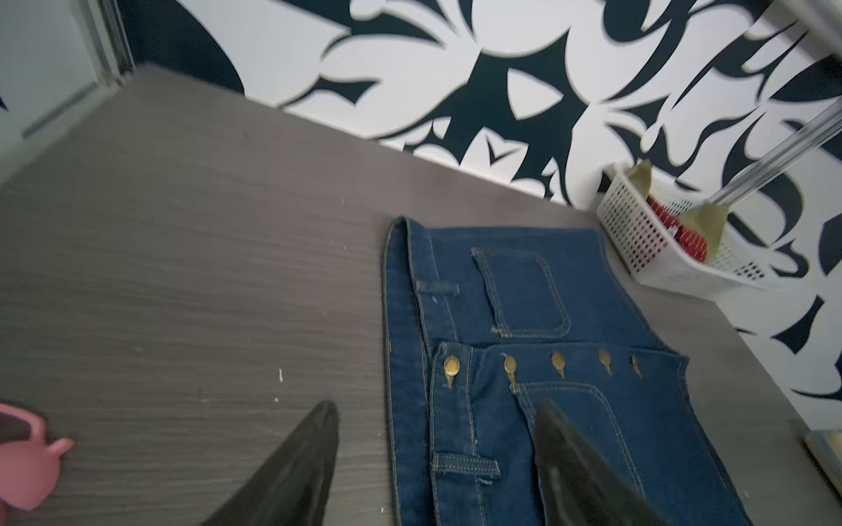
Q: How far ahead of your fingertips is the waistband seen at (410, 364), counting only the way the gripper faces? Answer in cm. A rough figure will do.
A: ~15 centimetres
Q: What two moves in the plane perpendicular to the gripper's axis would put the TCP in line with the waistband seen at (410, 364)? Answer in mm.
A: Left 17 millimetres, down 136 millimetres
